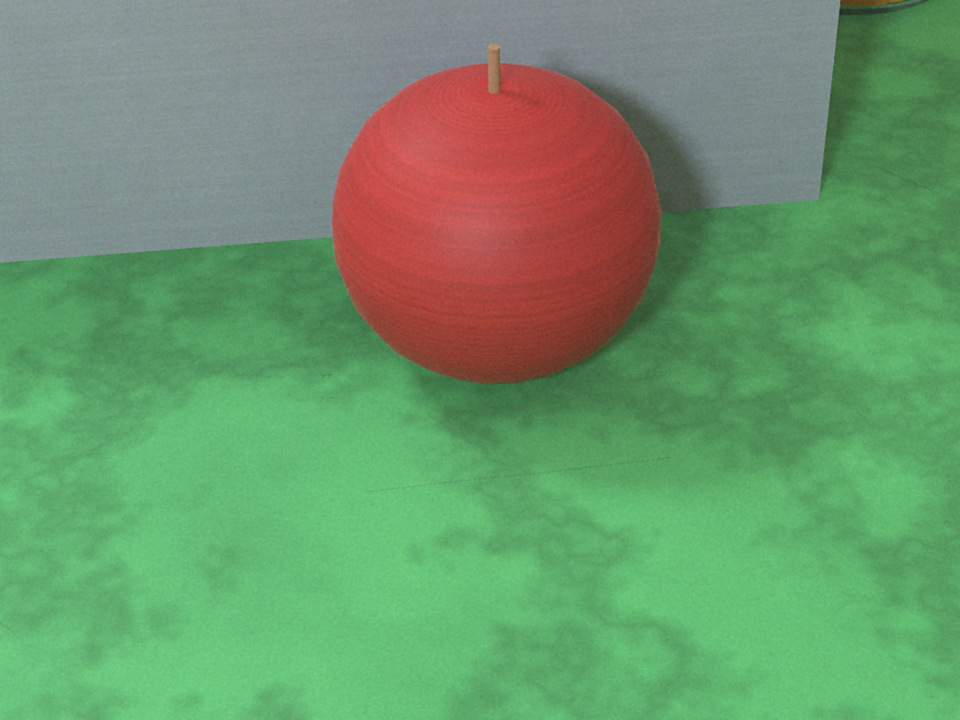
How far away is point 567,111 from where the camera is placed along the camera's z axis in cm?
39.9

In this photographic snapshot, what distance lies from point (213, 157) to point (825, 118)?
0.488ft

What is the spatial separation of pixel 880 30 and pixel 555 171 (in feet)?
0.665

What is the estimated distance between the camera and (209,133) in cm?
45.6

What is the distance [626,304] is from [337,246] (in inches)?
2.47

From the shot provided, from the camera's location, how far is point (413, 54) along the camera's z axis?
0.449 meters

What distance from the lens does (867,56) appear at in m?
0.545

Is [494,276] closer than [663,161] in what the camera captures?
Yes

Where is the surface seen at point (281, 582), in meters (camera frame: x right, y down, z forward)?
(-0.039, 0.044, 0.382)

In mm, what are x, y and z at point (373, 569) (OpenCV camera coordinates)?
(-21, 42, 384)

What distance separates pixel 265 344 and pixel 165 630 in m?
0.091

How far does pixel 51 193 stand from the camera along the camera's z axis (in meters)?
0.461

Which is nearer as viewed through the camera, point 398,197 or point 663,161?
point 398,197

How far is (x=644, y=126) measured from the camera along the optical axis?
0.468 meters

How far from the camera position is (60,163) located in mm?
456

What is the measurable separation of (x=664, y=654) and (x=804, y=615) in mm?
29

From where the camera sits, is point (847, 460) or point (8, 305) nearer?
point (847, 460)

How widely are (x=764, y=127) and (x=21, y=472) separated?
0.195 meters

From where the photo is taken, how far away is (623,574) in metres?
0.382

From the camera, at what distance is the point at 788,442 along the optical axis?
16.26 inches

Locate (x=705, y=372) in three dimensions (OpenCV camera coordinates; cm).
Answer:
(5.0, 0.3, 43.3)
